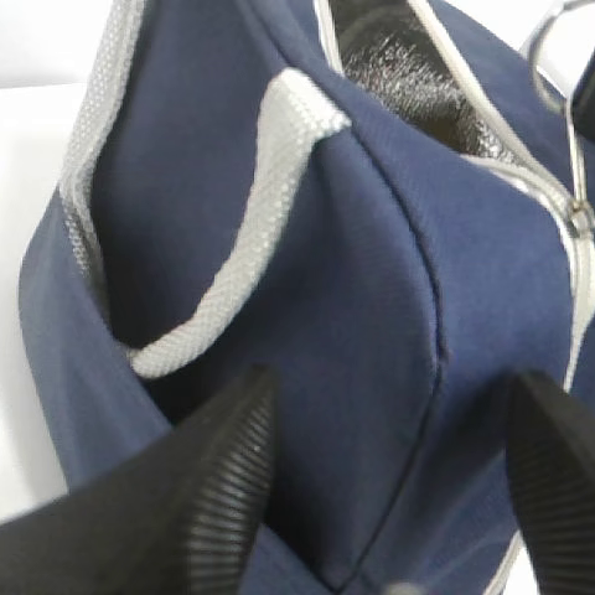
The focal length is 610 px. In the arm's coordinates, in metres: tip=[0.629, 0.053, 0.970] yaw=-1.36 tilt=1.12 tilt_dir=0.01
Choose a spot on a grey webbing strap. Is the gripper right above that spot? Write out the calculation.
Grey webbing strap: at (242, 249)
Going straight down, the gripper lands at: (400, 437)
Gap right in the picture ≈ -0.038 m
Gap up in the picture ≈ 0.037 m
Picture right, in the arm's axes = (cos(yaw), sin(yaw)) = (cos(-1.36), sin(-1.36)) = (0.209, -0.978)
Picture up, in the arm's axes = (-sin(yaw), cos(yaw)) = (0.978, 0.209)
Move = gap right × picture right + gap up × picture up = -0.038 × (0.209, -0.978) + 0.037 × (0.978, 0.209) = (0.028, 0.045) m
New position = tip + move = (0.629, 0.053) + (0.028, 0.045) = (0.657, 0.098) m
Distance to move = √(0.028² + 0.045²) = 0.053 m
Lined up (within 0.02 m)? 0.053 ≥ 0.02, so no
